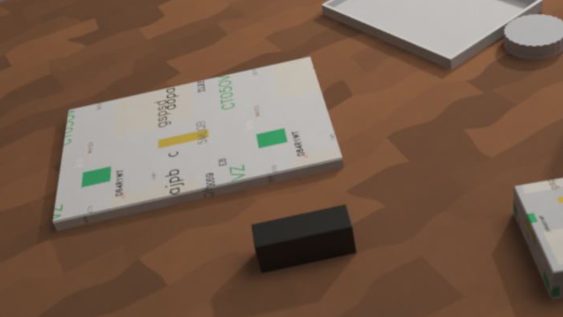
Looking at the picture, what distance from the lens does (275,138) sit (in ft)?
2.266

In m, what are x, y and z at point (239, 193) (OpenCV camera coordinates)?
(-0.035, 0.029, 0.658)

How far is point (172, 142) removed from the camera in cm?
71.4

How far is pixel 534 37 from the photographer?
735 millimetres

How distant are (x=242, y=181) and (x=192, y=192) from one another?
4.2 cm

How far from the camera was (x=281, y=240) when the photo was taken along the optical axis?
0.566m

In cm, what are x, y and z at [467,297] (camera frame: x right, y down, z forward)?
(12.4, 9.3, 53.3)

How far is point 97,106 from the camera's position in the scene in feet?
2.566

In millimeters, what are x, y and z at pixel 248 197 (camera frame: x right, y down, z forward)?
(-27, 32, 652)

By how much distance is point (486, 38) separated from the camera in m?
0.759

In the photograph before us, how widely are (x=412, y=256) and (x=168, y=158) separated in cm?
23.9

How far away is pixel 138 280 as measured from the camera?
1.966 ft

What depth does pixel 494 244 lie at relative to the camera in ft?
1.857

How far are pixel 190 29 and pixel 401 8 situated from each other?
23.4 centimetres

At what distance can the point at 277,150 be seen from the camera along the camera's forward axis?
0.677 m
